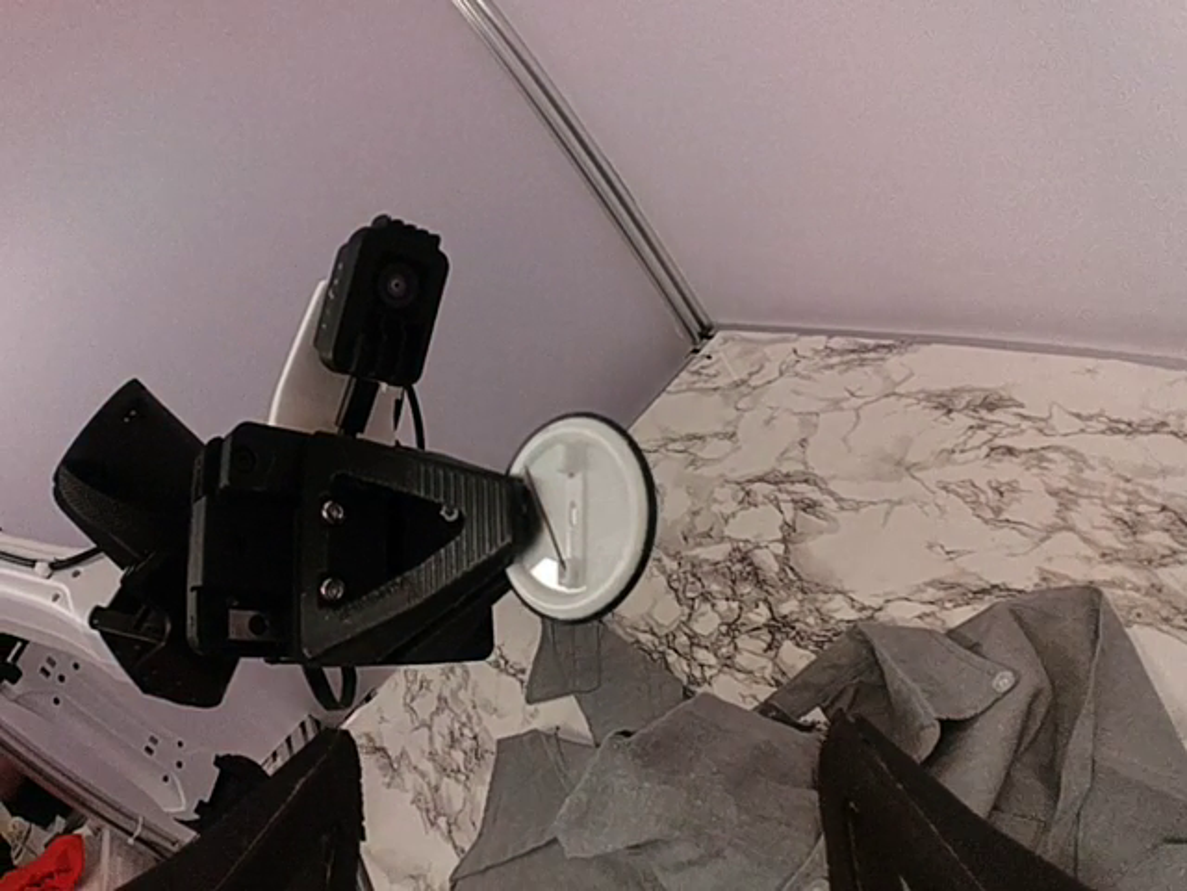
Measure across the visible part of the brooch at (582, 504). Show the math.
True span ≈ 4.1 cm
Endpoints: (578, 621), (586, 415)
Span in the image = √((586 − 578)² + (621 − 415)²) = 206 px
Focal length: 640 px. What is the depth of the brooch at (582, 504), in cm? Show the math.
Depth = focal length × true span ÷ span in the image = 640 × 4.1 ÷ 206 = 12.7 cm
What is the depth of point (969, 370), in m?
0.486
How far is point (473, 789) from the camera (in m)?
0.472
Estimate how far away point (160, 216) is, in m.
0.542
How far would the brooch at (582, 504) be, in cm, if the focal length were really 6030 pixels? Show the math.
Depth = focal length × true span ÷ span in the image = 6030 × 4.1 ÷ 206 = 120.0 cm
